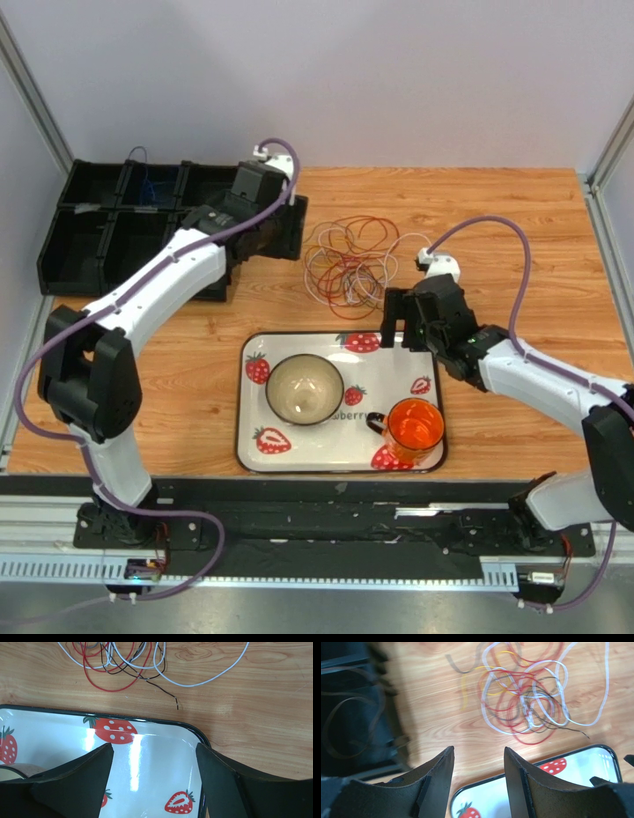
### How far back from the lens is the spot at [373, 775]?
It's roughly 26.4cm from the lens.

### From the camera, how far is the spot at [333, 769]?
I'd estimate 24.6cm.

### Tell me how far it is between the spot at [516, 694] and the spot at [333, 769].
Looks like 33.6cm.

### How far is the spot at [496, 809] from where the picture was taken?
I'd say 32.3cm.

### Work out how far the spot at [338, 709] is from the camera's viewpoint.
Roughly 28.5cm.

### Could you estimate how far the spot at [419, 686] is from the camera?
30.0cm, roughly.

